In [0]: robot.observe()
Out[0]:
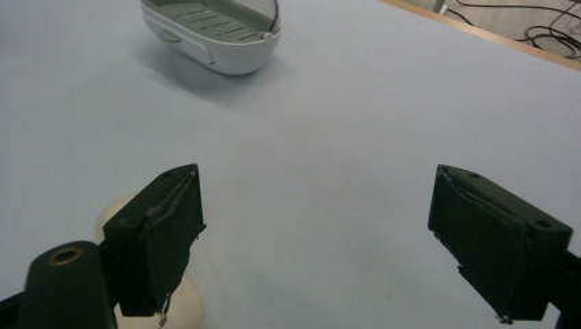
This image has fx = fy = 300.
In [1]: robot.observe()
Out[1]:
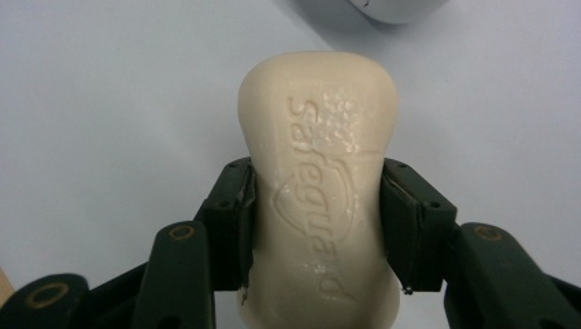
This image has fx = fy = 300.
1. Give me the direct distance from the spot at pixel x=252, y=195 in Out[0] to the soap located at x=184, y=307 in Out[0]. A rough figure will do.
About 8 centimetres
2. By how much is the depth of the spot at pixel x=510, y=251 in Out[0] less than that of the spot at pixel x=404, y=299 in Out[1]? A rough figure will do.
11 centimetres
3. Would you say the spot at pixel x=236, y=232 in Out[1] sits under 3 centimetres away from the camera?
Nope
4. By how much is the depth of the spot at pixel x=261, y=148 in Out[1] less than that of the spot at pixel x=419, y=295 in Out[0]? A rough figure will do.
10 centimetres
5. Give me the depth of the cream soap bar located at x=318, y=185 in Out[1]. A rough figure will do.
About 8 centimetres
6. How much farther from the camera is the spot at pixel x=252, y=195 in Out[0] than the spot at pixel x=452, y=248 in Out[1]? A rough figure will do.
15 centimetres
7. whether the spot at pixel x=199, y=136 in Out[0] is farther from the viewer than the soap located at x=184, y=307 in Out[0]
Yep
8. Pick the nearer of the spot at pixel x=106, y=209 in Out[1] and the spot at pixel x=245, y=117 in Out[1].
The spot at pixel x=245, y=117 in Out[1]
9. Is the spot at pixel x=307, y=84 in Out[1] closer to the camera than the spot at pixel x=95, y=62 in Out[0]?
Yep
